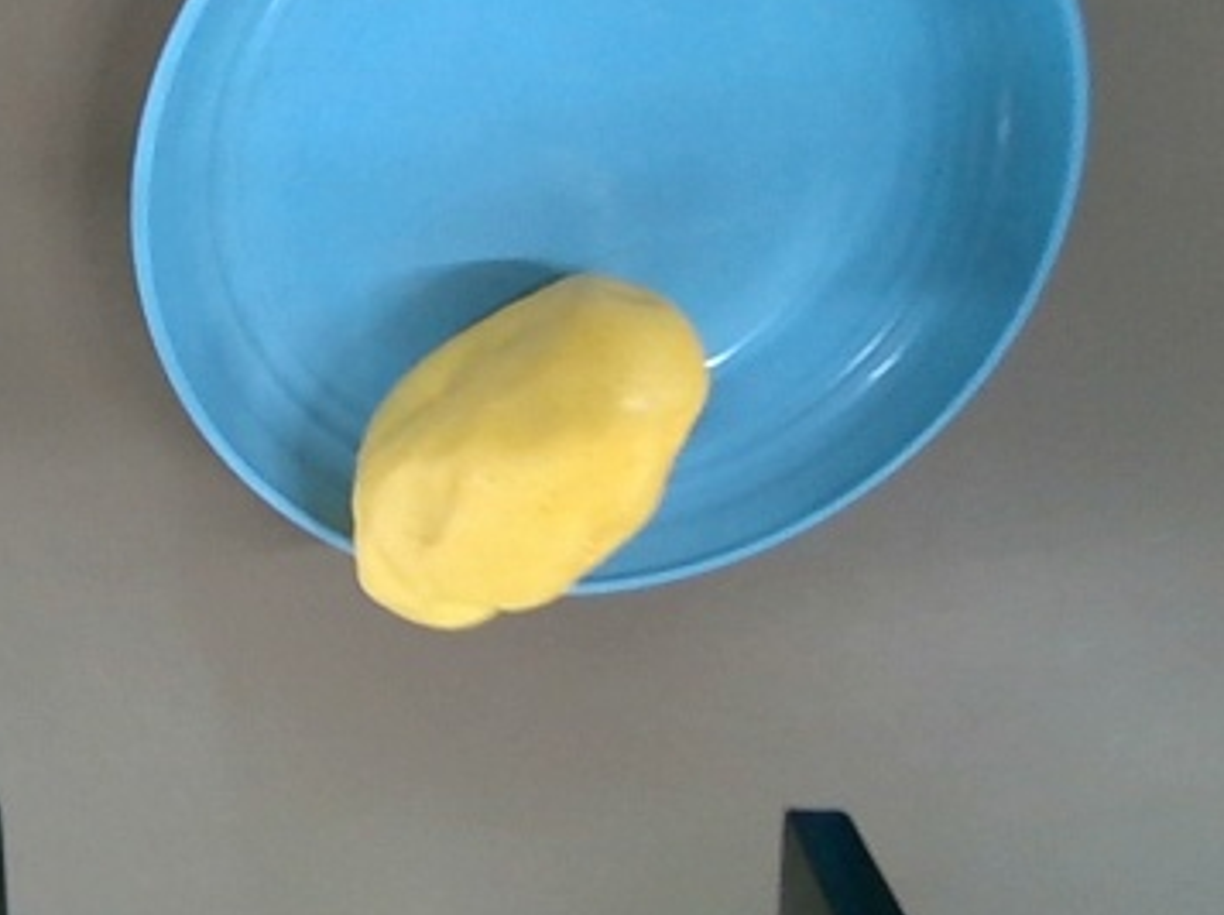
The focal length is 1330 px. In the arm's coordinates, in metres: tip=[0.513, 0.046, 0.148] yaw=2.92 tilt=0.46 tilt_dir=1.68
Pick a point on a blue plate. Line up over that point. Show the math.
Blue plate: pixel (670, 1)
Spot straight below the gripper: (324, 279)
Offset right in the image ≈ 0.073 m
Offset up in the image ≈ 0.057 m
Image right, in the arm's axes = (cos(yaw), sin(yaw)) = (cos(2.92), sin(2.92)) = (-0.976, 0.220)
Image up, in the arm's axes = (-sin(yaw), cos(yaw)) = (-0.220, -0.976)
Move = offset right × image right + offset up × image up = 0.073 × (-0.976, 0.220) + 0.057 × (-0.220, -0.976) = (-0.084, -0.040) m
Goal = tip + move = (0.513, 0.046) + (-0.084, -0.040) = (0.429, 0.006) m
Length of the move = √((-0.084)² + (-0.040)²) = 0.093 m
Lined up already (within 0.02 m)? 0.093 ≥ 0.02, so no
